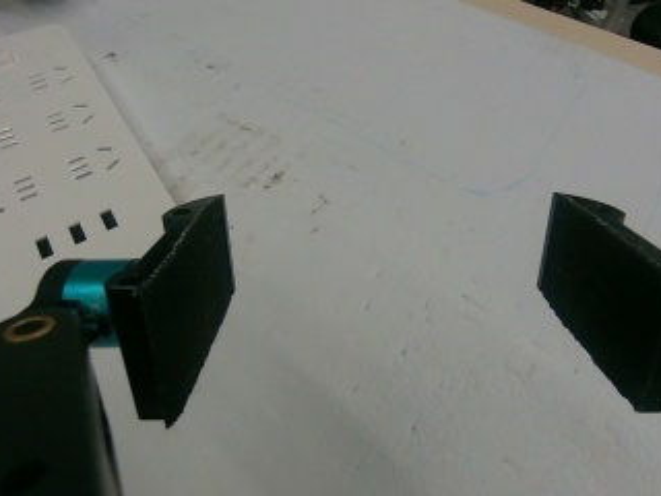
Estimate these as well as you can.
Who is nearer to the camera, the spot at pixel (414, 358) or the power strip at (25, 156)? -> the spot at pixel (414, 358)
So how far away from us is the spot at pixel (131, 271) in this picture (millimeters)? -> around 78 mm
How much more distant than the spot at pixel (366, 461) is the spot at pixel (13, 145) (millimeters)? -> around 63 mm
Which object lies further away from the lens, the spot at pixel (110, 52) or the spot at pixel (558, 383)? -> the spot at pixel (110, 52)
